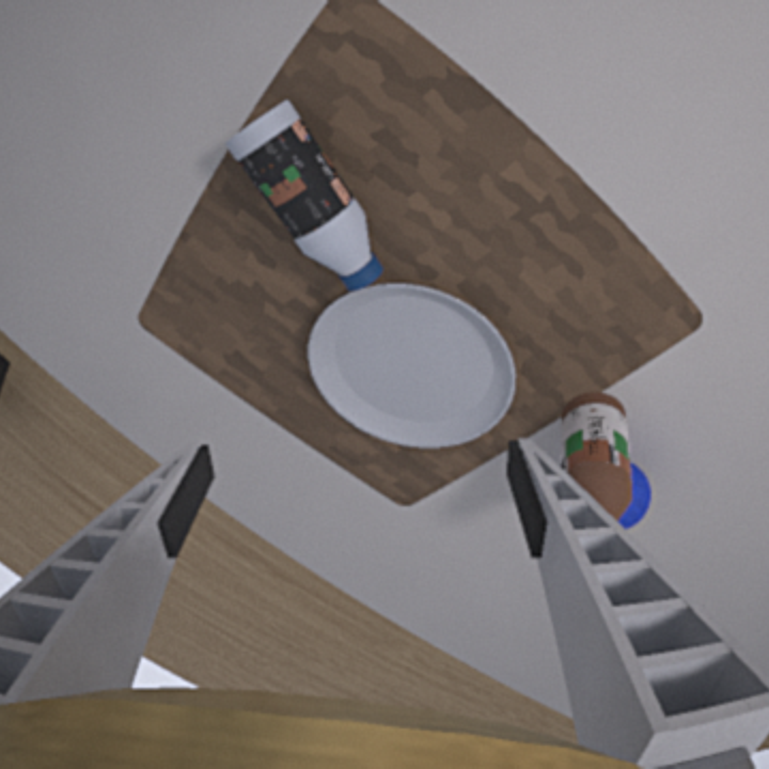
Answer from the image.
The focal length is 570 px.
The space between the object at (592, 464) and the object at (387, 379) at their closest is 5.0 centimeters.
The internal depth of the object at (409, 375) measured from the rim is 1.4 centimeters.
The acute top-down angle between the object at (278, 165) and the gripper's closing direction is 59°.
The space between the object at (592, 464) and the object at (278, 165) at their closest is 19.7 centimeters.
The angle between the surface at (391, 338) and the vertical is 90°.
